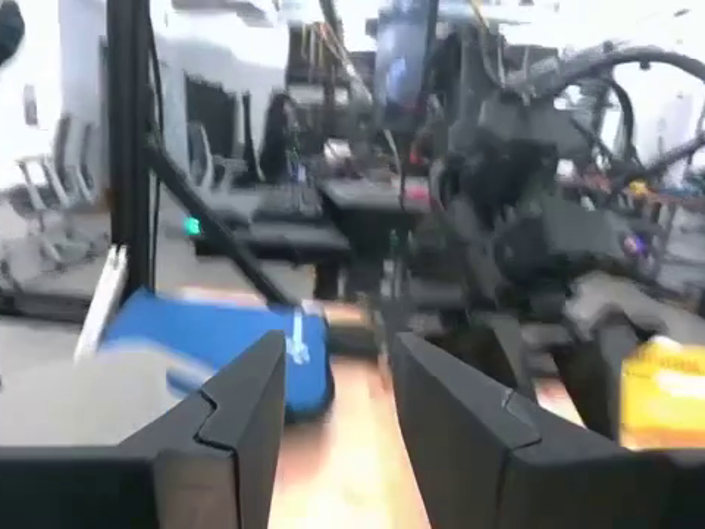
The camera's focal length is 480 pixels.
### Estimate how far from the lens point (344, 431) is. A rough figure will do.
43 centimeters.

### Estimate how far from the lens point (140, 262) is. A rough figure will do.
54 centimeters.

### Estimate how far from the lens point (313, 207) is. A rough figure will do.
105 centimeters.

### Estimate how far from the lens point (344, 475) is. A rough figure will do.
37 centimeters.

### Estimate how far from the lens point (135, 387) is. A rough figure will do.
37 centimeters.

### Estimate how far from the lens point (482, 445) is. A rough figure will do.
7 centimeters.

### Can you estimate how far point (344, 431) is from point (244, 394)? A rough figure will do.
38 centimeters.

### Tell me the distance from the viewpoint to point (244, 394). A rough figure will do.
7 centimeters.

